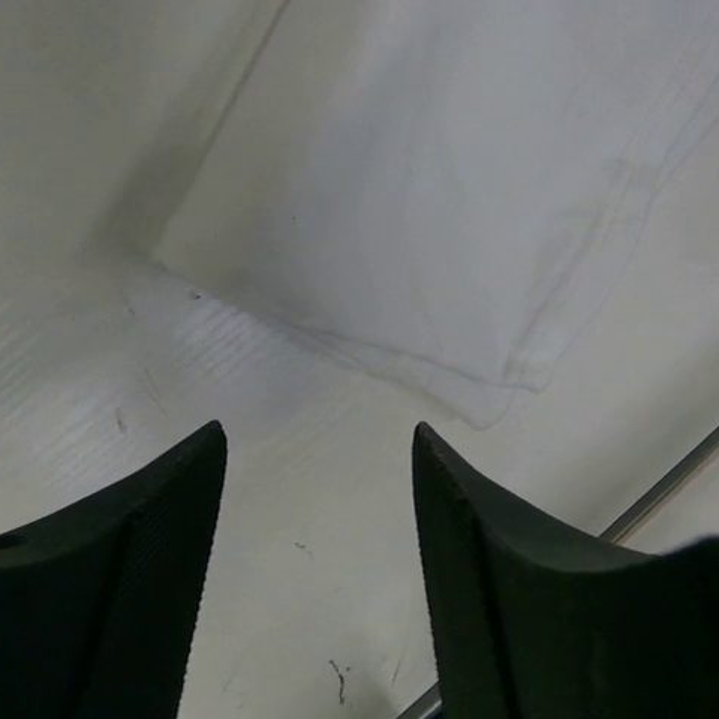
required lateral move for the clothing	Right
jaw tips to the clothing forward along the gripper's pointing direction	0.099 meters
